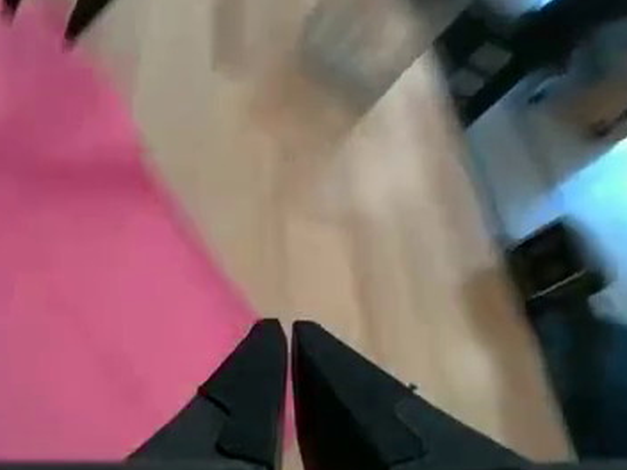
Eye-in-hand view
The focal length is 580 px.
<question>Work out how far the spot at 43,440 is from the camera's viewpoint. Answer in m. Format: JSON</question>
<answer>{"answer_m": 0.173}</answer>
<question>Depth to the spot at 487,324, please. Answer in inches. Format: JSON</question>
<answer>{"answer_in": 14.1}</answer>
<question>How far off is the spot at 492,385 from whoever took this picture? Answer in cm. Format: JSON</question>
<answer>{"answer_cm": 32.8}</answer>
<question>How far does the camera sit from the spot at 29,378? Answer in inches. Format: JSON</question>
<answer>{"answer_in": 7.2}</answer>
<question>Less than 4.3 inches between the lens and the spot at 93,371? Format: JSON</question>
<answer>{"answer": false}</answer>
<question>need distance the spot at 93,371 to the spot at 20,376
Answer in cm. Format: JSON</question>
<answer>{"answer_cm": 2.5}</answer>
